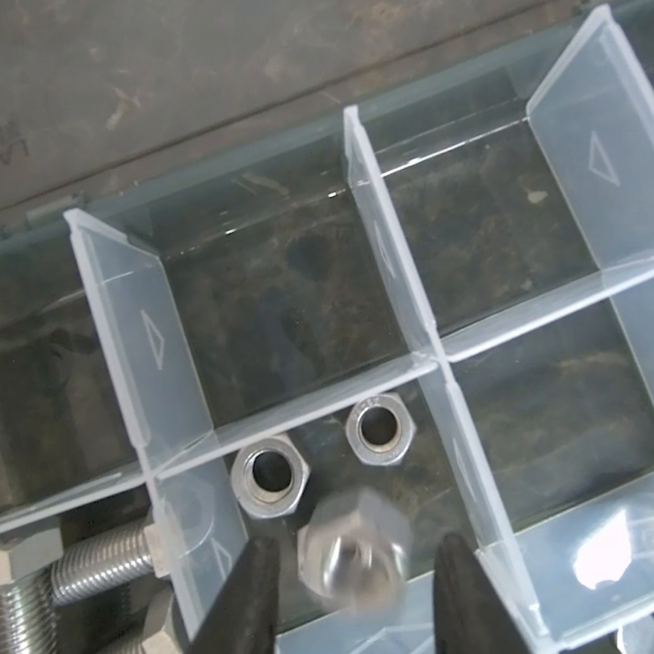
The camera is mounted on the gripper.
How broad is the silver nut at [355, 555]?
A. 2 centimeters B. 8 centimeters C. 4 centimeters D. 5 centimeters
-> C
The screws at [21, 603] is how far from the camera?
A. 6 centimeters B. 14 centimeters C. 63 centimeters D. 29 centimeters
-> B
